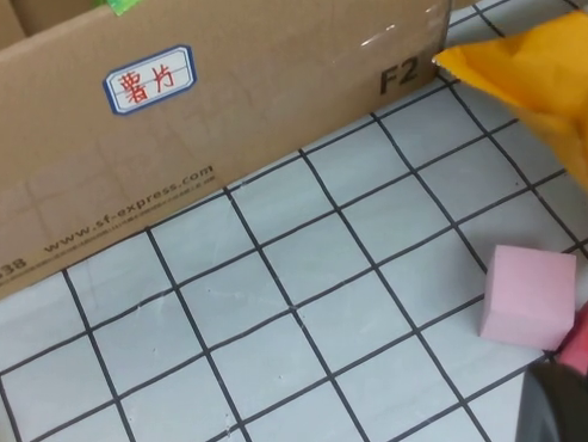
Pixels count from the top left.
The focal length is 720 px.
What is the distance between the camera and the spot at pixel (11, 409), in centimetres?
Around 35.8 cm.
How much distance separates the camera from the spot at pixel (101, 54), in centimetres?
Around 27.9 cm.
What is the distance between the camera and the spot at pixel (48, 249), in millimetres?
Around 365 mm.
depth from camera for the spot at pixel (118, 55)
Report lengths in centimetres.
Around 28.4 cm.
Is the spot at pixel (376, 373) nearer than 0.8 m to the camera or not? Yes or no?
Yes.
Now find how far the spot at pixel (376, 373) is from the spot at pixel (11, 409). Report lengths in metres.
Around 0.181 m.
